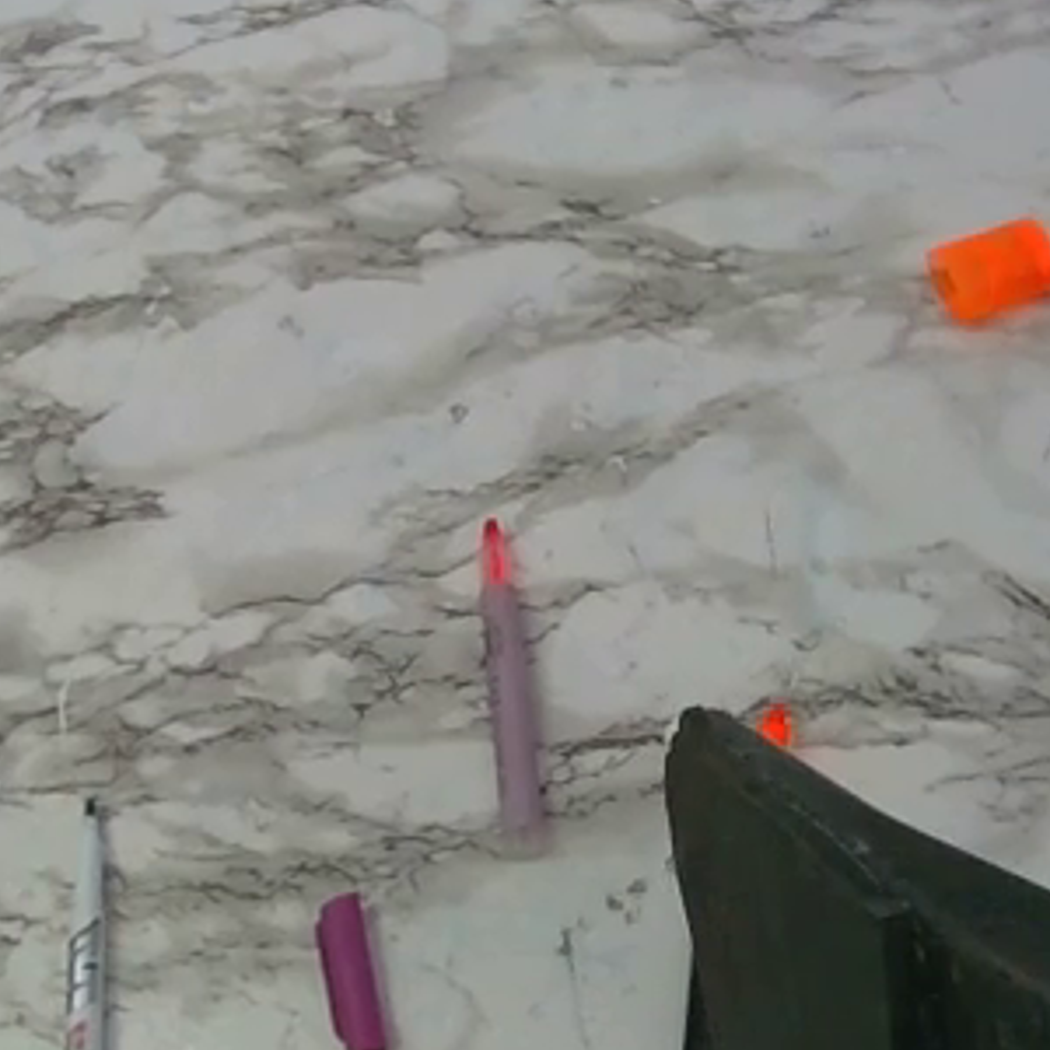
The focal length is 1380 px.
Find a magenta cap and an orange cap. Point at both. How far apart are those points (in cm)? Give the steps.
Magenta cap: at (351, 974), depth ≈ 36.2 cm
Orange cap: at (992, 267), depth ≈ 40.4 cm
Offset across the image ≈ 27.3 cm
Depth offset = 40.4 - 36.2 = 4.2 cm
Straight-line distance = √(offset across the image² + depth offset²) = √(27.3² + 4.2²) = 27.6 cm
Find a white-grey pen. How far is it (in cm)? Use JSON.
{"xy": [78, 1041], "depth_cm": 37.9}
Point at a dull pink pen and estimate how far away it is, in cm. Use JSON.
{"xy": [509, 701], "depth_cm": 38.9}
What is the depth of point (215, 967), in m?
0.384
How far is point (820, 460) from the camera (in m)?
0.405
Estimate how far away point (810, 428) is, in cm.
41.1
